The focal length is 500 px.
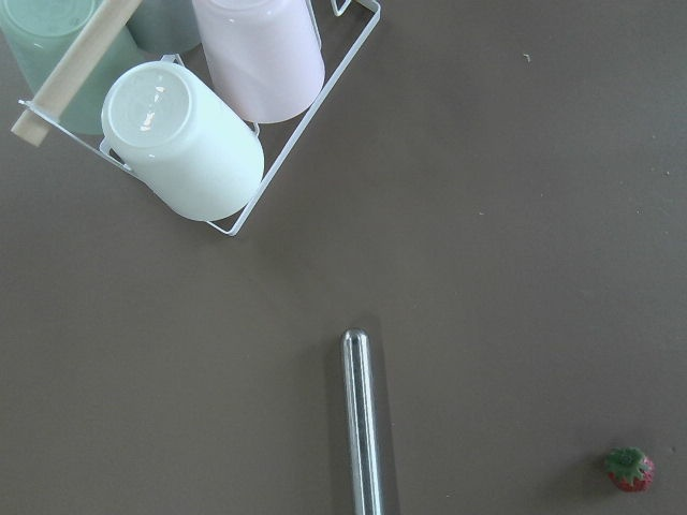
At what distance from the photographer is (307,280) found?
40.5 centimetres

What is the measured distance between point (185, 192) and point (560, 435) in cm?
33.0

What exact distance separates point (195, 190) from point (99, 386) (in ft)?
0.707

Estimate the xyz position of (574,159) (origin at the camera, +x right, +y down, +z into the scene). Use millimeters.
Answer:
(189, -83, 409)

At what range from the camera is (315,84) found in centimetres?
32.0

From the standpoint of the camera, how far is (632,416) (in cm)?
38.9

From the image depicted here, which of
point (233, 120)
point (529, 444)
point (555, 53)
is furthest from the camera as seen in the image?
point (555, 53)

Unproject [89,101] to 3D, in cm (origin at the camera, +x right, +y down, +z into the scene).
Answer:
(-15.2, -9.5, 29.7)

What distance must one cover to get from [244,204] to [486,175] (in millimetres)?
204

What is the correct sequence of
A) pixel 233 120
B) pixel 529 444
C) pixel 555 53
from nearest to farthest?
pixel 233 120, pixel 529 444, pixel 555 53

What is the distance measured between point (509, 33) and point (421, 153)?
12.8 centimetres

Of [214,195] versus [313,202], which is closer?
[214,195]

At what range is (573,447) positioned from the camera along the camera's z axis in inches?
15.29

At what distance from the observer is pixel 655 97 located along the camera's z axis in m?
0.412

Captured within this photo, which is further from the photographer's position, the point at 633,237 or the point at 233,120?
the point at 633,237

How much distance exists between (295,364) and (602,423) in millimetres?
245

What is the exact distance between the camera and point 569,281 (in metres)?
0.400

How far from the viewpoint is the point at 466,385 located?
0.395 meters

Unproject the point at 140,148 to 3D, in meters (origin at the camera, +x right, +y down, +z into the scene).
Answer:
(-0.102, -0.056, 0.249)

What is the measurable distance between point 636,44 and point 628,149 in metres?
0.091

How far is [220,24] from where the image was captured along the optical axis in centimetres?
26.0

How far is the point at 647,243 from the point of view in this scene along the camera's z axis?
0.401m

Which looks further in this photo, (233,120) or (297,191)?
(297,191)
